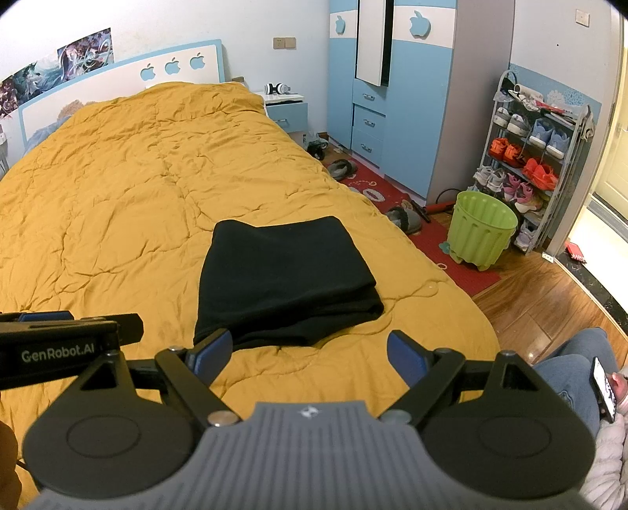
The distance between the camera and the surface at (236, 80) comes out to 1.78 metres.
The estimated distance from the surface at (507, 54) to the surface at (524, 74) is 0.16 metres.
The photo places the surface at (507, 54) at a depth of 1.07 metres.
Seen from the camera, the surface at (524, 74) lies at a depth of 1.06 metres.
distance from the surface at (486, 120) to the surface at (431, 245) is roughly 0.82 metres
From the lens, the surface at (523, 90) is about 1.01 metres away.
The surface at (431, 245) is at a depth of 1.41 metres.
